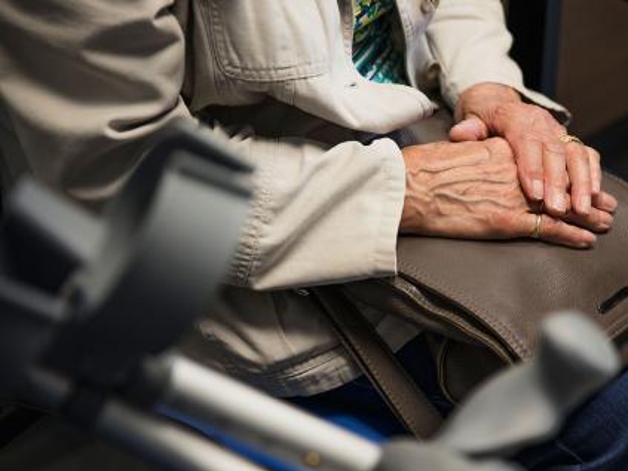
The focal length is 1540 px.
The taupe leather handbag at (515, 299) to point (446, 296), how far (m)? 0.06
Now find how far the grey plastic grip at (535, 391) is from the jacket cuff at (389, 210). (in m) 0.45
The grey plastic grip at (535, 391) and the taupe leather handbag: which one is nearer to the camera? grey plastic grip
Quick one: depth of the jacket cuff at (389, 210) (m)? 1.25
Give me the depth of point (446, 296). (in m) 1.22
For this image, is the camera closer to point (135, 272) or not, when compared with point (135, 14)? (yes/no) yes
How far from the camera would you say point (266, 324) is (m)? 1.26
